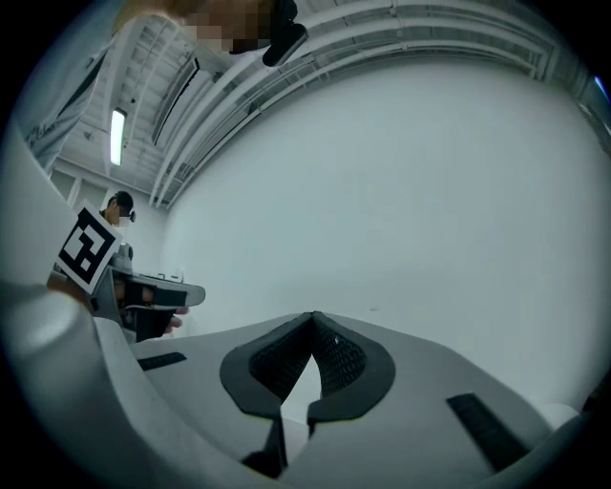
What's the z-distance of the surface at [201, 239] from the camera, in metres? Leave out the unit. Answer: 1.025
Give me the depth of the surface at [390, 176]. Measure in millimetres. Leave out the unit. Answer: 439
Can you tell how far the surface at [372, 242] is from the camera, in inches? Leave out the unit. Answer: 16.8
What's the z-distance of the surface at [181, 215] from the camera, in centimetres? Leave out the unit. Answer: 155.5
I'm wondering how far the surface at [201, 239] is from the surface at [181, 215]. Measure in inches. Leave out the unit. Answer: 41.4
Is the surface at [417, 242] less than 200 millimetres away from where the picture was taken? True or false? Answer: false
